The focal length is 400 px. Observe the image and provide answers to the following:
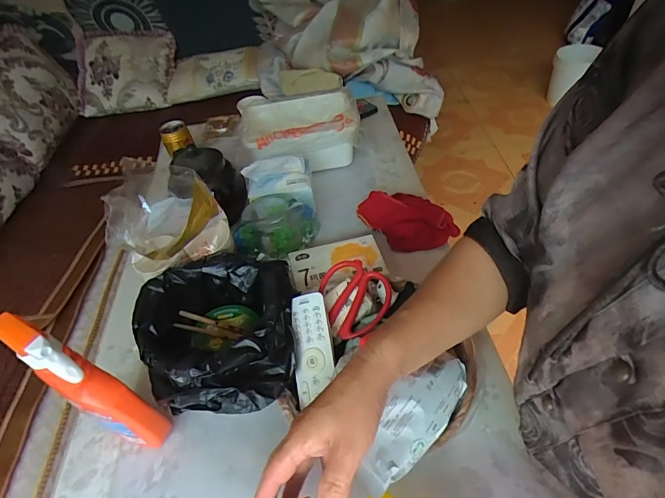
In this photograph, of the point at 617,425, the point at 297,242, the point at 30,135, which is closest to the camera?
the point at 617,425

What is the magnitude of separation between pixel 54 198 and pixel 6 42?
1.923ft

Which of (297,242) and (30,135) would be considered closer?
(297,242)

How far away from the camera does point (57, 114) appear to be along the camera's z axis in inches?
60.91

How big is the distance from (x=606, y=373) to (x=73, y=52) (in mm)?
1991

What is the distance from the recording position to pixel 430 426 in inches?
16.05

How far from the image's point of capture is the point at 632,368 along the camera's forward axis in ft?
0.722

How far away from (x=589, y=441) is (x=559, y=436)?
0.066m

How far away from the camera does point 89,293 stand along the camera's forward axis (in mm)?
1094

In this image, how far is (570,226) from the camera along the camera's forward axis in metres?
0.260

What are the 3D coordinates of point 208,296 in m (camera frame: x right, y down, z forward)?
(-0.177, 0.068, 0.567)

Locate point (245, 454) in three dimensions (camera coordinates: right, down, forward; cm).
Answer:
(-11.0, 26.0, 50.2)

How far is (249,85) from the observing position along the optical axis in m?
1.801

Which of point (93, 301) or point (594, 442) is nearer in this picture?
point (594, 442)

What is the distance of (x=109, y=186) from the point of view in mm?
1434

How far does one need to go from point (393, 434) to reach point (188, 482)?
0.884ft

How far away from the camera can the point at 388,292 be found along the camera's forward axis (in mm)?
530

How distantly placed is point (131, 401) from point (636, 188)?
1.646 ft

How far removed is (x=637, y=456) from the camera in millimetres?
213

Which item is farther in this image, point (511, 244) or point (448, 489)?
point (448, 489)

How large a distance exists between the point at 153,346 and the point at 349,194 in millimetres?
479

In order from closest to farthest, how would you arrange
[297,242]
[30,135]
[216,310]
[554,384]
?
[554,384]
[216,310]
[297,242]
[30,135]

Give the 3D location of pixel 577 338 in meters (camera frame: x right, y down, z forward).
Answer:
(0.155, 0.057, 0.250)
